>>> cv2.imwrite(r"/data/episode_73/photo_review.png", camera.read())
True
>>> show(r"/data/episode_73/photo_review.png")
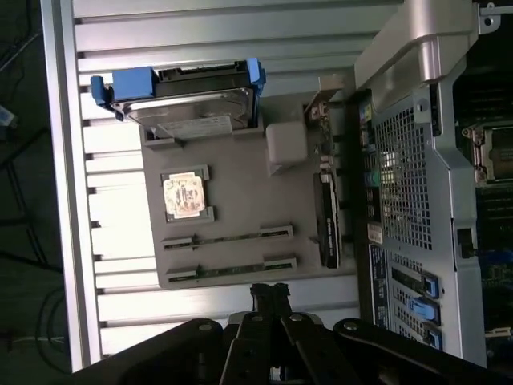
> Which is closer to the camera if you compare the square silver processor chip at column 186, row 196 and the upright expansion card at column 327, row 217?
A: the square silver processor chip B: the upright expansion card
B
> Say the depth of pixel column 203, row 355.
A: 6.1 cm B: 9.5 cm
B
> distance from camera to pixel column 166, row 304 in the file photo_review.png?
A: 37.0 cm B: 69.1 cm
A
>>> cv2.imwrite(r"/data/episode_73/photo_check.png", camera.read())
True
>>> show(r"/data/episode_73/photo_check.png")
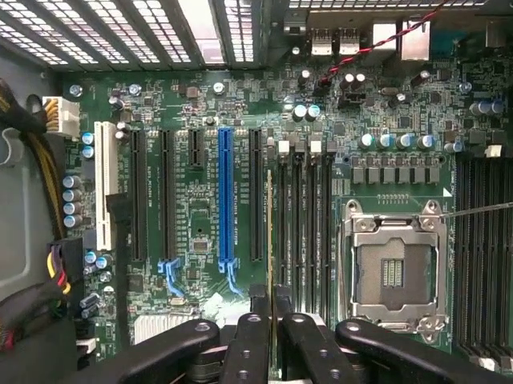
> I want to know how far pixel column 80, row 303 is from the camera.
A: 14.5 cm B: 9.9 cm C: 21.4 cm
C
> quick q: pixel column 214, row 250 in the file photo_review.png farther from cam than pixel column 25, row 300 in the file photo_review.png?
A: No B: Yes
A
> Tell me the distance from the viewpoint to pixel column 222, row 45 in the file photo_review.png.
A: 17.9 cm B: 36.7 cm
B
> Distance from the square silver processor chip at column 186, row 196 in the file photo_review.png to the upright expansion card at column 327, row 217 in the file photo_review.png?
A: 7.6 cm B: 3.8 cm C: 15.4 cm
C
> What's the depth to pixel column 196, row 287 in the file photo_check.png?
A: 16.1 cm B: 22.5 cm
B
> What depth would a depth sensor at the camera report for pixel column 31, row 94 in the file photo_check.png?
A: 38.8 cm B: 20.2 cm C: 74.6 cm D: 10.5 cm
B
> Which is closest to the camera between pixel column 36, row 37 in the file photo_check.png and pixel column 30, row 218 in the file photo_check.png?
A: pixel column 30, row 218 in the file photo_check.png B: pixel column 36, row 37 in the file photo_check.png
B
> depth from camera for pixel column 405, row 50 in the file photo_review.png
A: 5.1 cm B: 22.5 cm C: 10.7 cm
B
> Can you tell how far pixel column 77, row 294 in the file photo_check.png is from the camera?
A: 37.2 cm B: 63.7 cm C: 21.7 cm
C
